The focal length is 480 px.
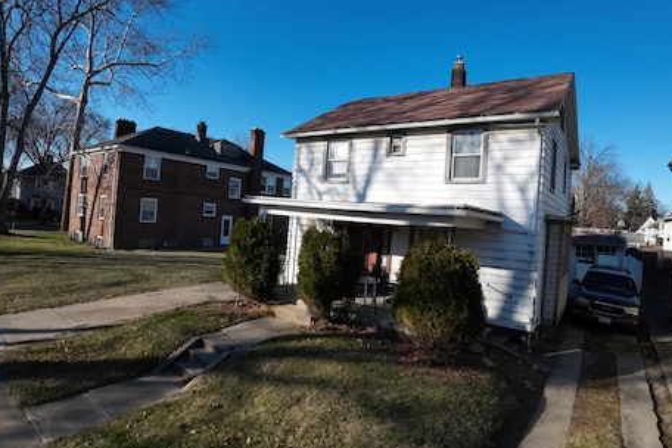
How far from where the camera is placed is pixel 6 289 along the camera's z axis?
12.3m

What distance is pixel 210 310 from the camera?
10.3 m

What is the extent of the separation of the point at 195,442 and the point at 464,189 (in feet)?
26.4

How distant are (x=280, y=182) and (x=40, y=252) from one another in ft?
65.2

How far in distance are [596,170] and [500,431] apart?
6116cm

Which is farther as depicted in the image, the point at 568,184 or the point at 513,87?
the point at 568,184

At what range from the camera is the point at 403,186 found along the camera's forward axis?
12.0 meters

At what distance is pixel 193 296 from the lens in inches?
488

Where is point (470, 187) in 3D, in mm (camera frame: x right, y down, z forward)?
(3092, -819, 10919)

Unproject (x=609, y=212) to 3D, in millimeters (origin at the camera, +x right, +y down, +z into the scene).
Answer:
(40844, -1600, 70862)

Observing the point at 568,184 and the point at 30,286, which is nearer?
the point at 30,286

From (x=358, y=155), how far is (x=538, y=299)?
5802mm

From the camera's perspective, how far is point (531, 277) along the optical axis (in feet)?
33.0

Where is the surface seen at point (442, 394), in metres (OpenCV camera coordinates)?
(1.45, 2.31, 6.35)

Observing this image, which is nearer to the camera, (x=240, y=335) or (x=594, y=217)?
(x=240, y=335)

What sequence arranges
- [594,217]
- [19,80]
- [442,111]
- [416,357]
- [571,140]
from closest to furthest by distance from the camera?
1. [416,357]
2. [442,111]
3. [571,140]
4. [19,80]
5. [594,217]

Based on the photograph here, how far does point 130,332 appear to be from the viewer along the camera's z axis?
8.86 metres

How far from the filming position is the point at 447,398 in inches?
245

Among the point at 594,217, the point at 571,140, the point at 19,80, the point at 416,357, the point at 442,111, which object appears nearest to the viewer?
the point at 416,357

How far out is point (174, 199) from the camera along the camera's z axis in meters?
29.2

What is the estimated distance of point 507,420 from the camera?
20.4 feet

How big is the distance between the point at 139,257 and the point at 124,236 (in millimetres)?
5501

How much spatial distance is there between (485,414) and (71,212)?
33293 mm
